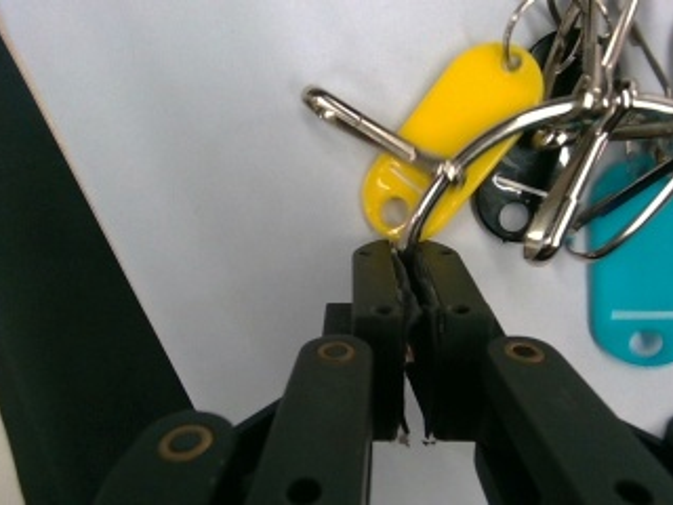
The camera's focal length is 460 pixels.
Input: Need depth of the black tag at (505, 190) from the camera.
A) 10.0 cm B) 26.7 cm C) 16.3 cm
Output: A
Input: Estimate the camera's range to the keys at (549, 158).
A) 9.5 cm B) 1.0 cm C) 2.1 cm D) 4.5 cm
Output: A
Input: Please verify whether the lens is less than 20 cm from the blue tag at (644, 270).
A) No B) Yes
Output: B
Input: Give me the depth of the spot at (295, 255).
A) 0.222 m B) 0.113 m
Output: B
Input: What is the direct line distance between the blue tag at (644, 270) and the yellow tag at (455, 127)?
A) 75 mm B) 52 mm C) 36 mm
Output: B
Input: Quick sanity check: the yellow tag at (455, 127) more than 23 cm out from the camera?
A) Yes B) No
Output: B
